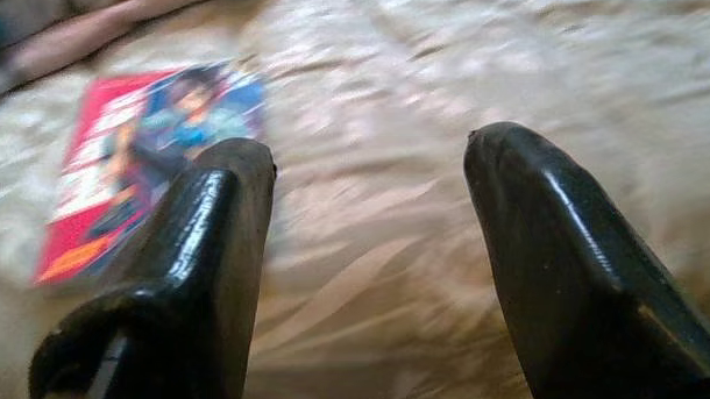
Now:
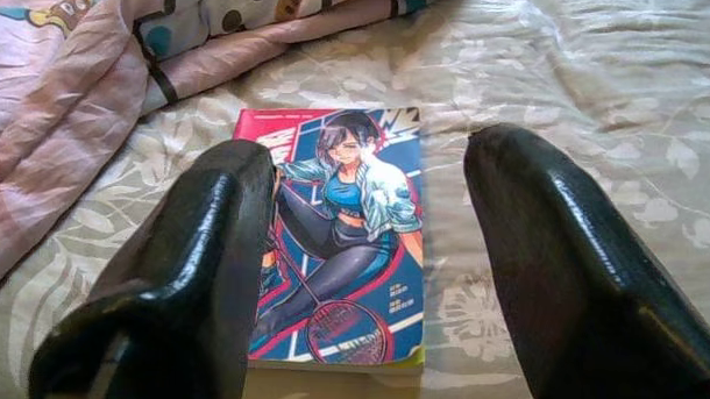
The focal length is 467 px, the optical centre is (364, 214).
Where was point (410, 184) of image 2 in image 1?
[251, 118]
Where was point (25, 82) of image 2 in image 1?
out of view
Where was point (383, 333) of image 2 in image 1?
hidden
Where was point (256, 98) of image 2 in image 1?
[105, 71]
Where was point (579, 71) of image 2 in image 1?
[394, 14]
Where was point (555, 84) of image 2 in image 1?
[375, 27]
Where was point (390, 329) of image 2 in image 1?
hidden
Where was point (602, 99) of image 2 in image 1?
[413, 33]
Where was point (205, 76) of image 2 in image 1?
[50, 58]
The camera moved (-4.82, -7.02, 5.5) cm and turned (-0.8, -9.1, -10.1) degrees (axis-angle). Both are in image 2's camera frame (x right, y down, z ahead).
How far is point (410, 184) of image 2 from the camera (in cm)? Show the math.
In image 1: (251, 118)
Lens distortion: small
With the camera's turn undone = (251, 118) rotated by (0.8, 9.1, 10.1) degrees = (345, 102)
Shift in y = 102 - 184 = -82 px
Pixels from centre = 102 - 214 = -112 px
Depth = (focal length · move down - pixels from centre · move ahead) / shift = (467 · (-7.02) - (-112) · 5.5) / (-82) = (-3278.34 - (-616)) / (-82) = -2662.34 / (-82) = 32.5 cm
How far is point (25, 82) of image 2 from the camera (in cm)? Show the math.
In image 1: out of view, so can't triangulate
Depth ≈ 34.9 cm
